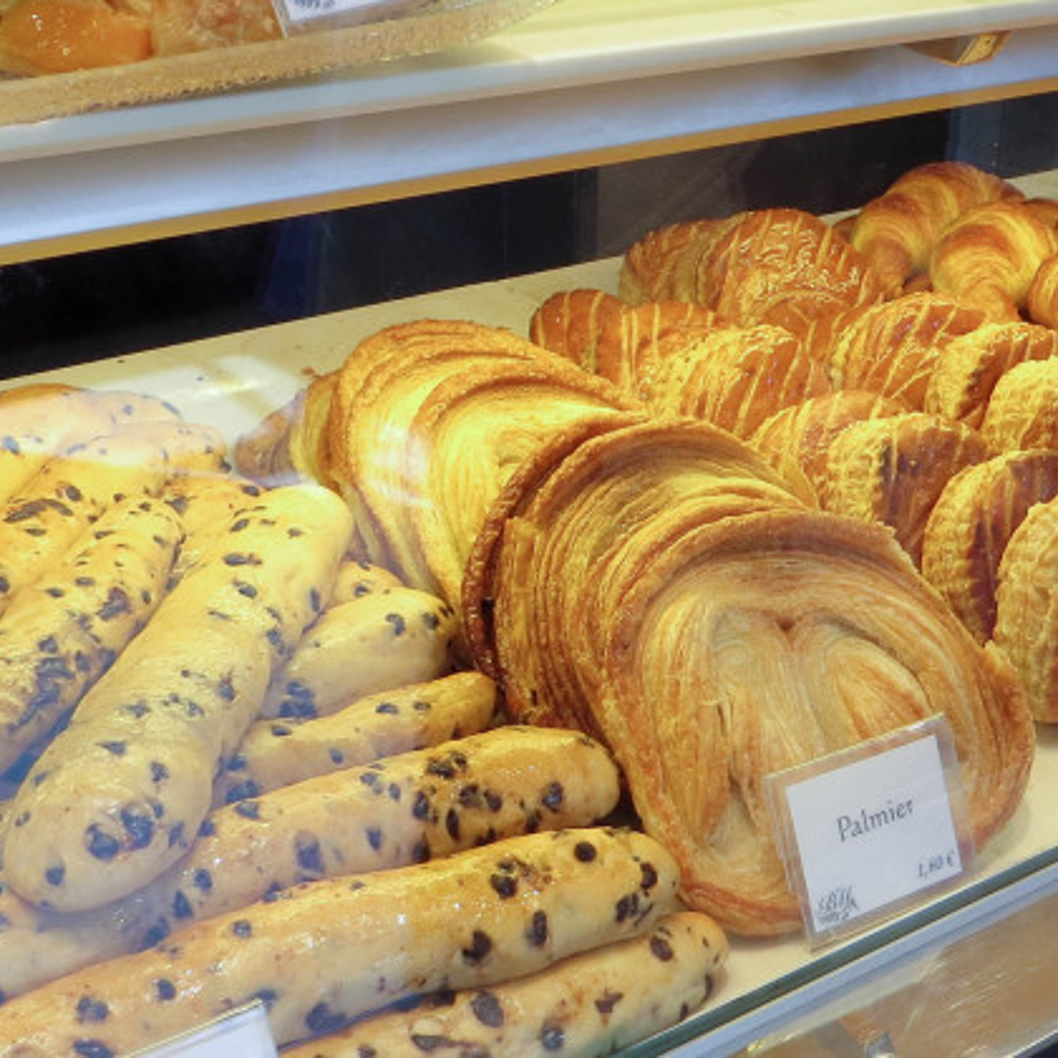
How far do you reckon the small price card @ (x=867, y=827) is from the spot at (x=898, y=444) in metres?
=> approx. 0.168 metres
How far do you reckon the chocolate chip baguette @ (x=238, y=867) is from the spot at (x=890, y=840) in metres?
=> approx. 0.180 metres
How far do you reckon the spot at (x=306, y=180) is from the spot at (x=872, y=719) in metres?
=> approx. 0.215 metres
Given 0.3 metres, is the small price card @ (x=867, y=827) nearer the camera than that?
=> no
